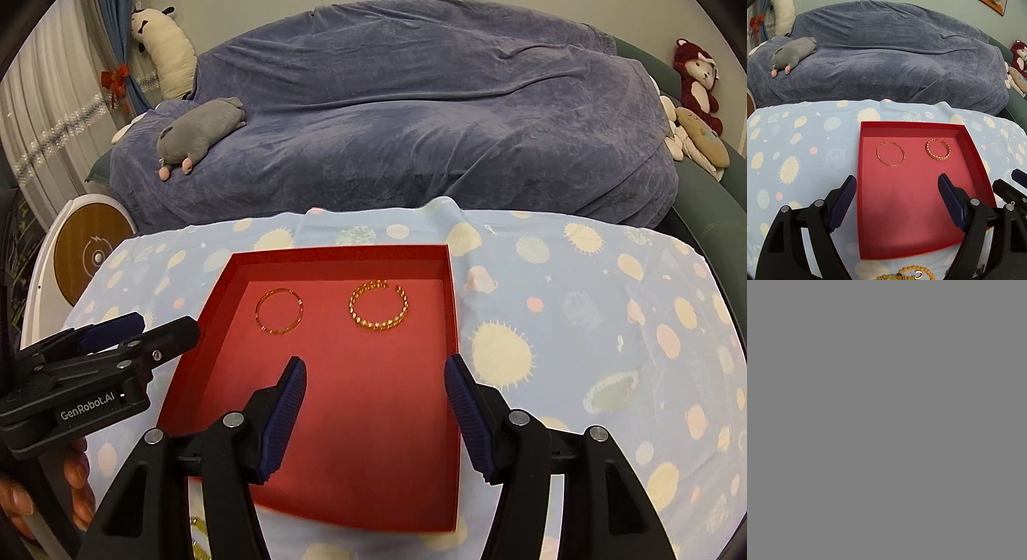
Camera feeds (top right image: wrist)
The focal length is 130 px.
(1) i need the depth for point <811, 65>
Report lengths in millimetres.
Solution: It's roughly 655 millimetres from the lens.
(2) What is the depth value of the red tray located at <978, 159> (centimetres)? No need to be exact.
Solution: Maybe 23 centimetres.
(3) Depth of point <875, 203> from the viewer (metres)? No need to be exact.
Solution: That's 0.21 metres.
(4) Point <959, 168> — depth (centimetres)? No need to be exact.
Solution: About 26 centimetres from the camera.
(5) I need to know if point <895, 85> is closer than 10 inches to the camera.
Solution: nope
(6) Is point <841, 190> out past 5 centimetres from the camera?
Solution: yep
